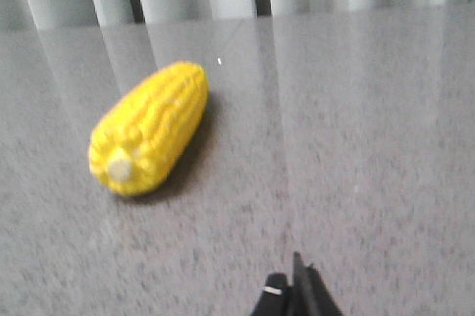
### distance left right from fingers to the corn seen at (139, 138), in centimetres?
Left 8.8 centimeters

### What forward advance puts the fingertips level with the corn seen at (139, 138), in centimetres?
Around 16.8 centimeters

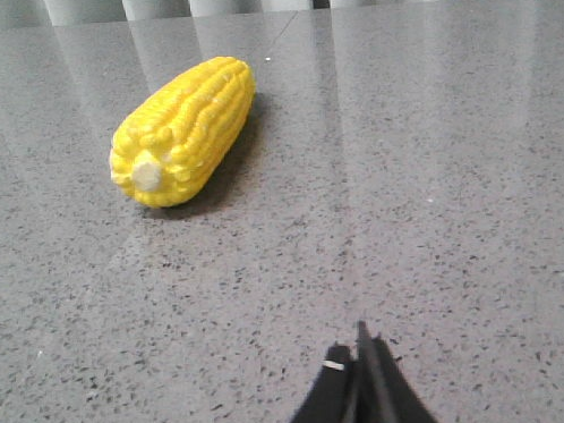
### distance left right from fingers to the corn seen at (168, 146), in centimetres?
Left 9.0 centimeters

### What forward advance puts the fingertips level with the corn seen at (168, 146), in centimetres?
Around 16.5 centimeters

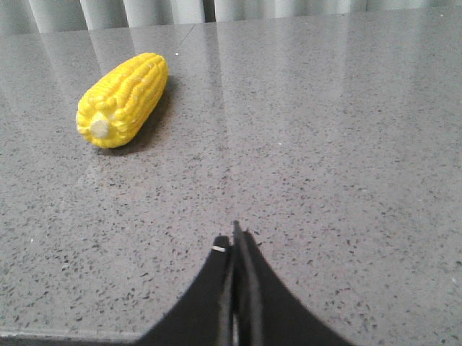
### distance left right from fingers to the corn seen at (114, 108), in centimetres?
Left 9.0 centimeters

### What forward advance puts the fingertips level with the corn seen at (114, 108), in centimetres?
Around 16.6 centimeters

